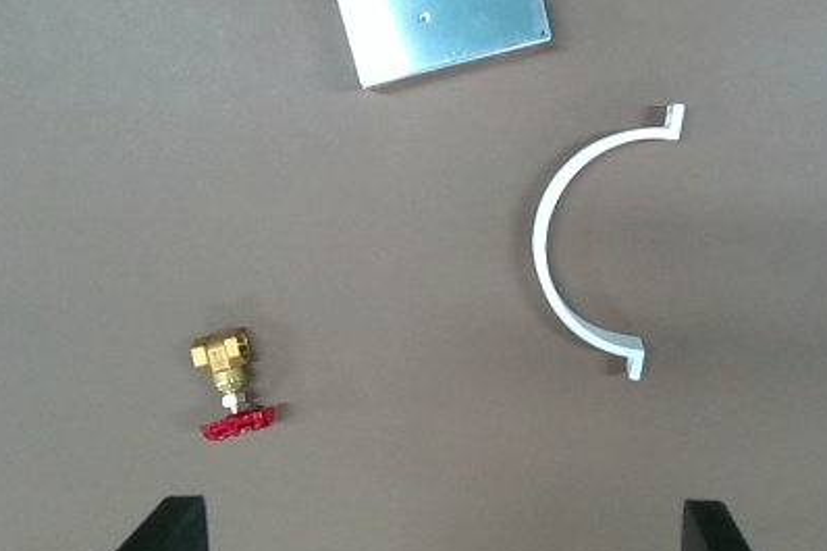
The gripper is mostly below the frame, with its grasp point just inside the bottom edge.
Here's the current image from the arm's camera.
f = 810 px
How far in the gripper's pointing direction does the white curved bracket seen at (624, 346) lie beyond the fingertips (mm)? Answer in JSON. -> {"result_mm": 416}
What left-right shift would put the TCP in line with the white curved bracket seen at (624, 346) (mm)? Answer in JSON. Positive means right. -> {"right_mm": 103}
